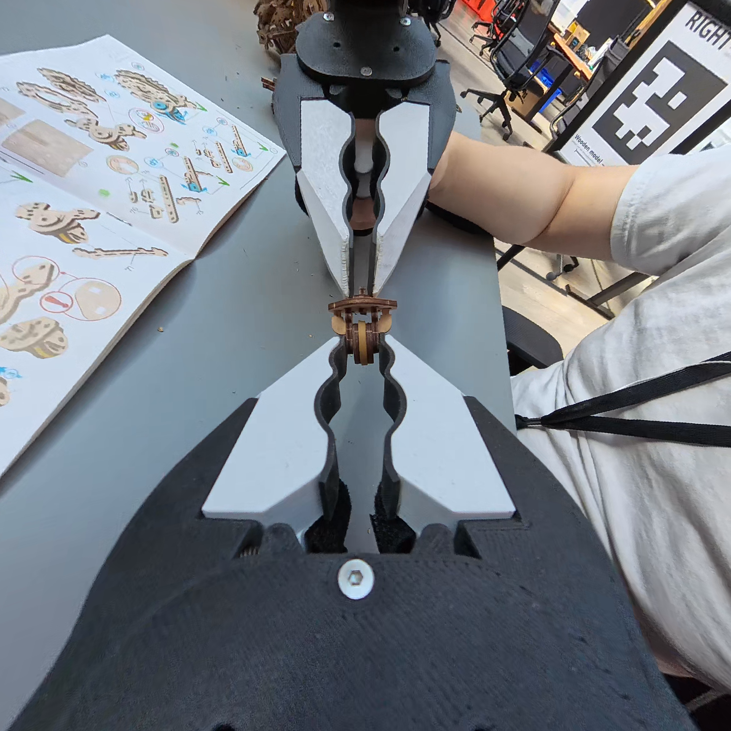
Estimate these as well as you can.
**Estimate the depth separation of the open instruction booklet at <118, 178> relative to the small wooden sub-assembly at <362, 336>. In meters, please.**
0.039 metres

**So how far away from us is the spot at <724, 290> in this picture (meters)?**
0.255 metres

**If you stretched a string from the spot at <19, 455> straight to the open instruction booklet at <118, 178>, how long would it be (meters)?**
0.154 metres

